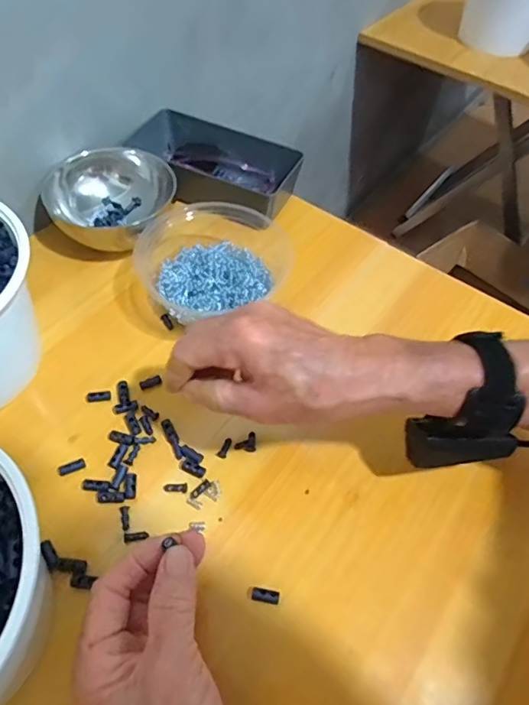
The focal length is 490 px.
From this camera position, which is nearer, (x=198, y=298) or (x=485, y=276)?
(x=198, y=298)

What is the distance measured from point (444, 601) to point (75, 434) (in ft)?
0.97

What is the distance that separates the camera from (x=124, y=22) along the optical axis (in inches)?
19.13

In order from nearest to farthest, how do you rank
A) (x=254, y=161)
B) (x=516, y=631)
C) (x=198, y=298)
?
(x=516, y=631), (x=198, y=298), (x=254, y=161)

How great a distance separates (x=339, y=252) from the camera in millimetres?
561

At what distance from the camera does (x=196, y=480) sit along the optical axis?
37.1 cm

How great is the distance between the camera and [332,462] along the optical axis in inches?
15.20

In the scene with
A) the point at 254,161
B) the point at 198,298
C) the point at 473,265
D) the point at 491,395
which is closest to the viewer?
the point at 491,395

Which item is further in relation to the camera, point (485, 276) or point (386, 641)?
point (485, 276)

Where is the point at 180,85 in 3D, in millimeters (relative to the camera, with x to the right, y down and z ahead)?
(-98, -310, 570)

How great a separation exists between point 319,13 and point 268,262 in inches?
19.68

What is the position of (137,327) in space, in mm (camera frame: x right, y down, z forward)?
(-116, -23, 451)

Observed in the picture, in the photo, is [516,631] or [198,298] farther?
[198,298]

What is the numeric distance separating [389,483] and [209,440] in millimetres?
143

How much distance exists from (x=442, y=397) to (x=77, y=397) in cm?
28.5

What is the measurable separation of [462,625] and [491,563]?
0.05 m

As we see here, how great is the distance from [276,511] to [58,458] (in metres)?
0.17

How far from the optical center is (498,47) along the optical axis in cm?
90.5

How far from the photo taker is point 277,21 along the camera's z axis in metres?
0.67

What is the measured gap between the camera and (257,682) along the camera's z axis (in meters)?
0.30

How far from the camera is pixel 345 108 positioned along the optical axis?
36.45 inches

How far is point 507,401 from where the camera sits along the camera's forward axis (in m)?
0.29

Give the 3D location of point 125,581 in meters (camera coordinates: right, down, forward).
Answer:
(-0.074, 0.122, 0.262)
